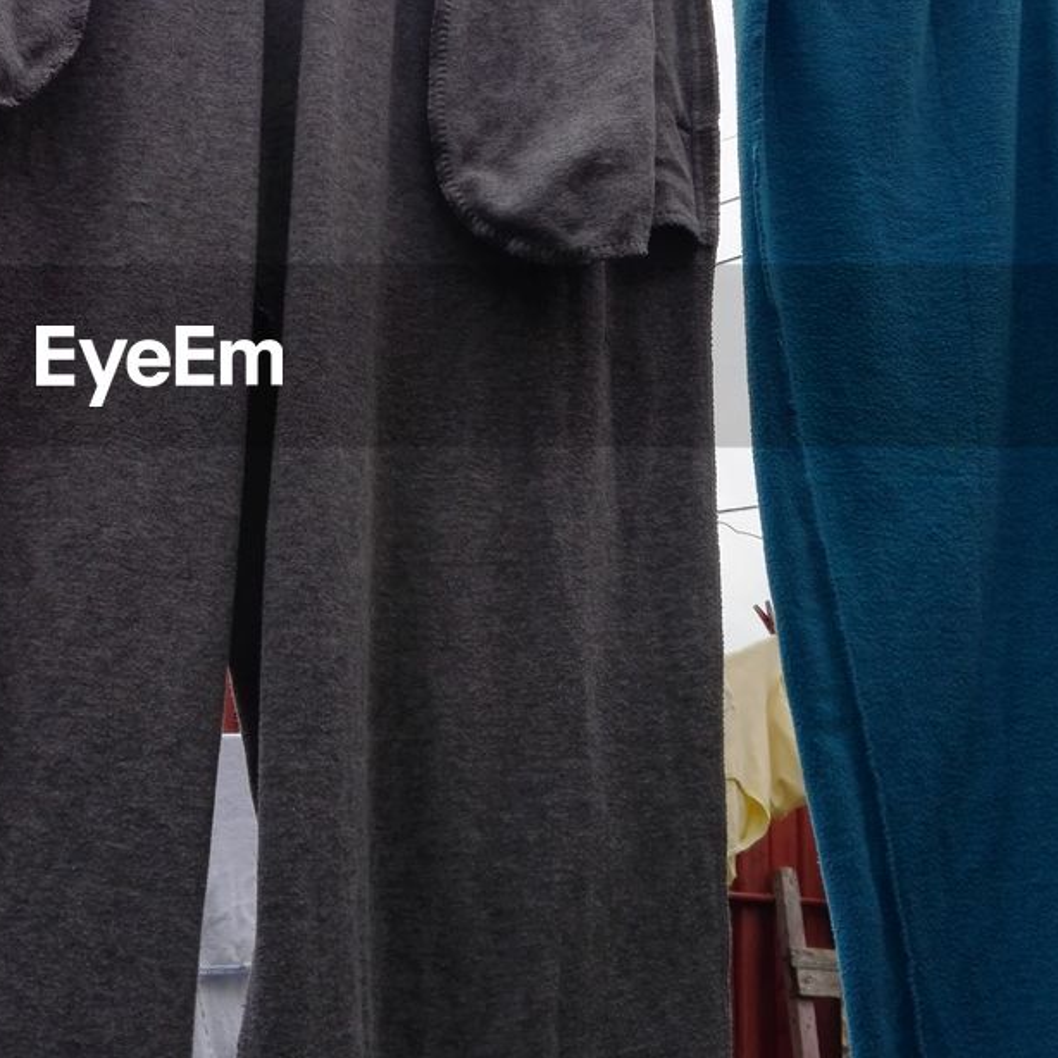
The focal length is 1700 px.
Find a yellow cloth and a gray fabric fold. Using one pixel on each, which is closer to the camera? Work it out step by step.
Yellow cloth: pixel (757, 746), depth ≈ 173.2 cm
Gray fabric fold: pixel (569, 23), depth ≈ 73.7 cm
Comparison: 73.7 < 173.2
Answer: gray fabric fold
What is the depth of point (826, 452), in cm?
72.5
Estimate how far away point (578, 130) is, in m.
0.704
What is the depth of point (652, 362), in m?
0.731
